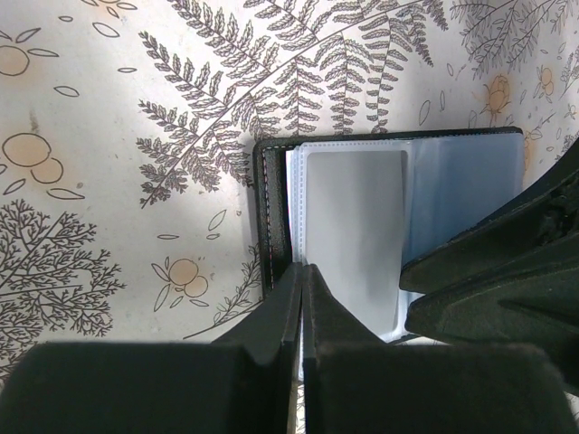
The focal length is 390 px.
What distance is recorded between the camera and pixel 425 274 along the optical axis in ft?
0.578

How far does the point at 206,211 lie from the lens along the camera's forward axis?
141 millimetres

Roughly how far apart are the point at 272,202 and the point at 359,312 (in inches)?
2.71

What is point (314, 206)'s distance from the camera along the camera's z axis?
0.504 feet

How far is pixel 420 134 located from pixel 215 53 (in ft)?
0.317

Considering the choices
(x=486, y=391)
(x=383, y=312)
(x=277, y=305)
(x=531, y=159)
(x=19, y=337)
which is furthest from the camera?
(x=531, y=159)

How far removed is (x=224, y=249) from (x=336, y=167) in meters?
0.054

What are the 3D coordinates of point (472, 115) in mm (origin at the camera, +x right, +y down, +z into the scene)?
(95, -53, 196)

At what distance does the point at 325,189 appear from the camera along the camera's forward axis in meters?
0.155

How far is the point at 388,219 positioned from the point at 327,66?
70 millimetres

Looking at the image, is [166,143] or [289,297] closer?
[289,297]

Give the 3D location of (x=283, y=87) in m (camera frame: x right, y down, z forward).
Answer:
(-0.002, -0.049, 0.147)

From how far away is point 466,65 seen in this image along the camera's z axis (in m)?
0.189

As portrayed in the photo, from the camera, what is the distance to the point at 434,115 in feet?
0.603

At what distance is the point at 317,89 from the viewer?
154 millimetres

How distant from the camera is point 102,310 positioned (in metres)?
0.131

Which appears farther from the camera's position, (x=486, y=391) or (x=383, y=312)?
(x=383, y=312)

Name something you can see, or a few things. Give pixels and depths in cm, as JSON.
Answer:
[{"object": "pale grey credit card", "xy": [353, 233], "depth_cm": 16.6}]
